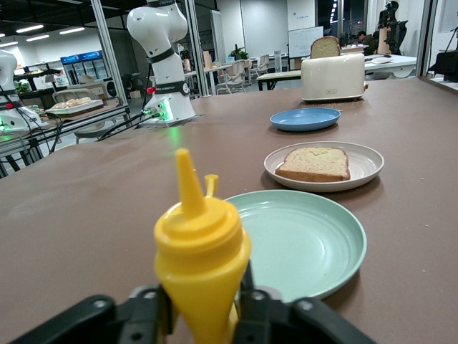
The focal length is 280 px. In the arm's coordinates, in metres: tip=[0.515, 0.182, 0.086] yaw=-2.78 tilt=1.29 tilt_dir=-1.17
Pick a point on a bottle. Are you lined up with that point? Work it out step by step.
Bottle: pixel (202, 258)
Spot straight below the gripper: below the picture
Error right in the picture ≈ 0.006 m
Error up in the picture ≈ -0.044 m (measured parallel to the ground, though from here the point appears above the landing spot)
Picture right, in the arm's axes = (cos(yaw), sin(yaw)) = (cos(-2.78), sin(-2.78)) = (-0.935, -0.354)
Picture up, in the arm's axes = (-sin(yaw), cos(yaw)) = (0.354, -0.935)
Move = error right * picture right + error up * picture up = 0.006 * (-0.935, -0.354) + (-0.044) * (0.354, -0.935) = (-0.021, 0.039) m
New position = tip + move = (0.515, 0.182) + (-0.021, 0.039) = (0.494, 0.221) m
Distance to move = sqrt((-0.021)^2 + 0.039^2) = 0.044 m
Lined up (within 0.02 m)? 0.044 >= 0.02, so no
